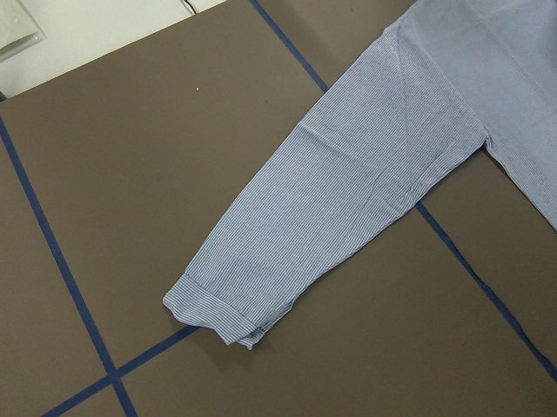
Prompt: does the surface at (218,167) sit further than 370 mm away from the lens
Response: yes

Prompt: Give the depth of the surface at (549,337) relative to the camera.
Response: The range from the camera to the surface at (549,337) is 449 mm.

Prompt: How far into the scene is the surface at (331,306), counting from the camera?
Response: From the lens, the surface at (331,306) is about 460 mm away.

Prompt: what depth is the surface at (116,288) at
Response: From where the picture was taken, the surface at (116,288) is about 462 mm away.

Prompt: Estimate the distance from the camera to the surface at (284,91).
Response: The picture puts the surface at (284,91) at a depth of 562 mm.

